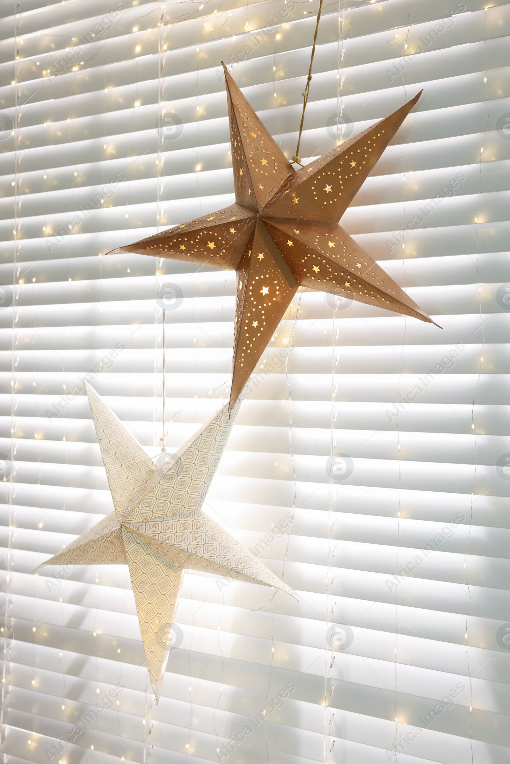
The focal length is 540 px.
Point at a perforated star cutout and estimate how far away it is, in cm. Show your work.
Pixel: (280, 235)
Endpoints: (231, 406), (420, 92)
Apparent size = sqrt((420 - 231)^2 + (406 - 92)^2) = 366 px
Actual size: about 50.0 cm
Distance from the camera = focal length * actual size / apparent size = 540 * 50.0 / 366 = 73.8 cm
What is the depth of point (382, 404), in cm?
84.9
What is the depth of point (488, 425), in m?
0.80
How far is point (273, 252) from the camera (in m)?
0.74
